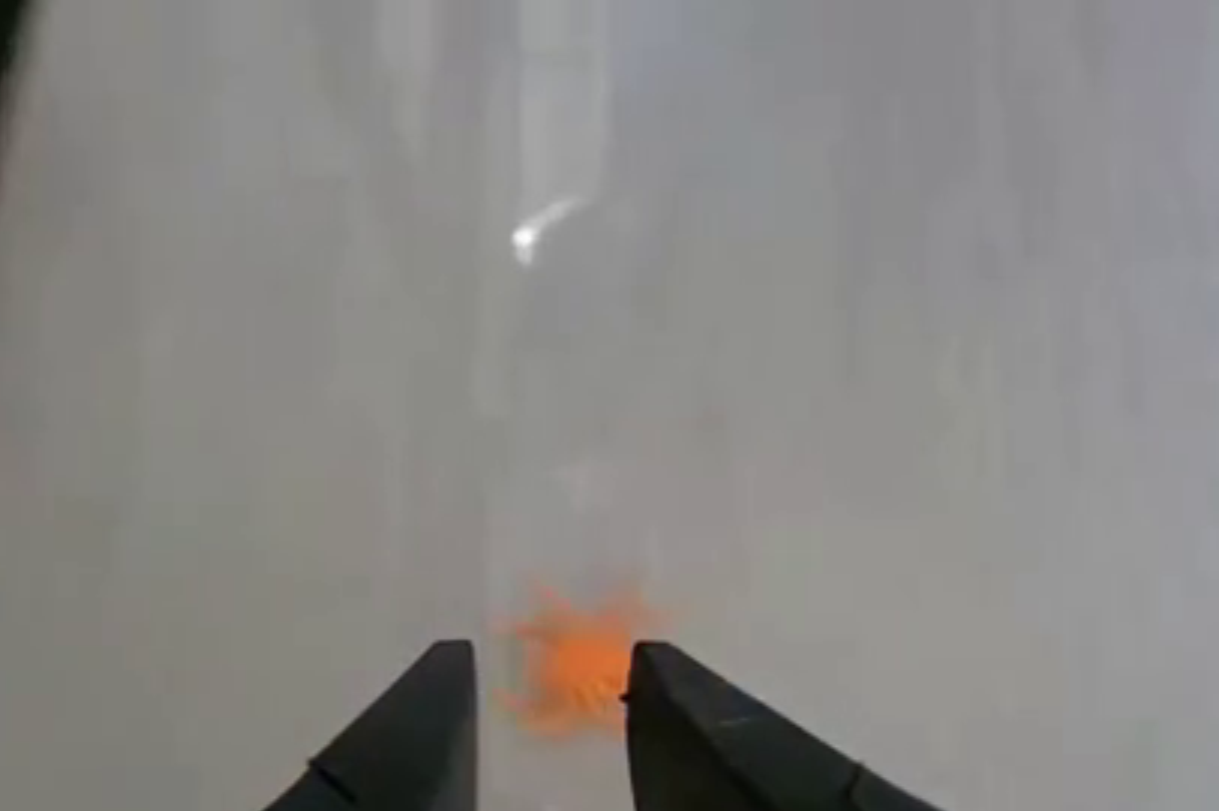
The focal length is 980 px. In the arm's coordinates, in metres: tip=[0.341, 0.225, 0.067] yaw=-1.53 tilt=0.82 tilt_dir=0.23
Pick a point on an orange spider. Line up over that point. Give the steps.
Orange spider: pixel (577, 644)
Going straight down, the gripper lands at: (617, 806)
Offset right in the picture ≈ -0.006 m
Offset up in the picture ≈ 0.030 m
Picture right, in the arm's axes = (cos(yaw), sin(yaw)) = (cos(-1.53), sin(-1.53)) = (0.041, -0.999)
Picture up, in the arm's axes = (-sin(yaw), cos(yaw)) = (0.999, 0.041)
Move = offset right · picture right + offset up · picture up = -0.006 · (0.041, -0.999) + 0.030 · (0.999, 0.041) = (0.030, 0.007) m
New position = tip + move = (0.341, 0.225) + (0.030, 0.007) = (0.371, 0.232) m
Distance to move = √(0.030² + 0.007²) = 0.031 m
Lined up already (within 0.02 m)? 0.031 ≥ 0.02, so no
